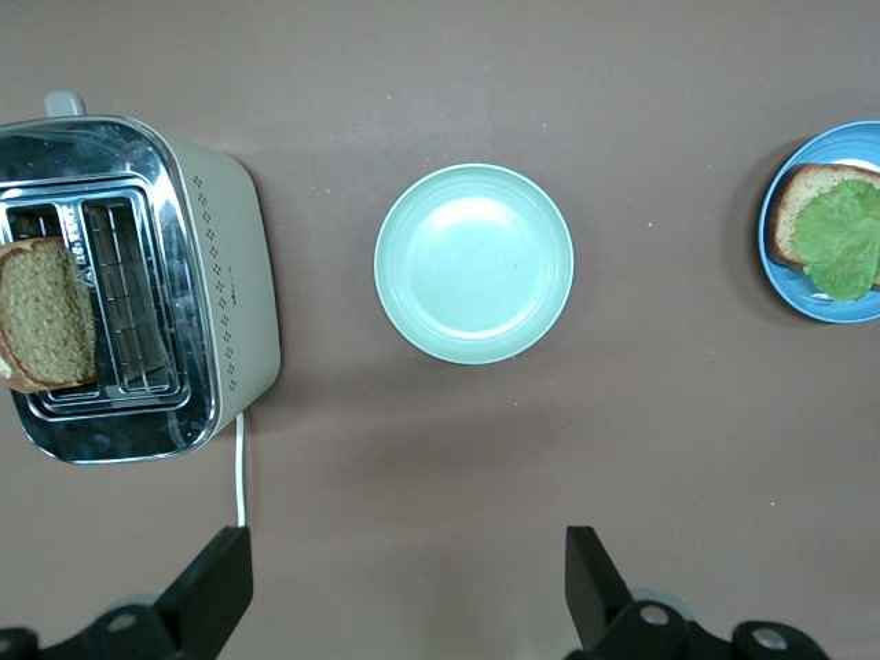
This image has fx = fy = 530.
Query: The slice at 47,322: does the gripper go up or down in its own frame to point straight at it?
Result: up
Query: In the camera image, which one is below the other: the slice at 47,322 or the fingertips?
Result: The fingertips.
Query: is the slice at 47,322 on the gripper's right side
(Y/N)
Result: N.
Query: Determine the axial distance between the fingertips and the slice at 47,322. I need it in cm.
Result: 21.0
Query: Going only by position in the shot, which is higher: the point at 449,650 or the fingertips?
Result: The fingertips.
